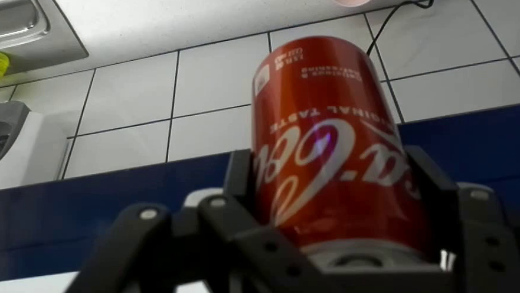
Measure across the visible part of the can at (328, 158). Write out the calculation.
Real size ≈ 5.1 cm
Edges: (255, 177), (400, 140)
Size in the image = √((400 − 255)² + (177 − 140)²) = 150 px
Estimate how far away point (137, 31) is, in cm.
91.5
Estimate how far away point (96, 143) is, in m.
0.835
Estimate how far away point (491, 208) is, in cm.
11.3
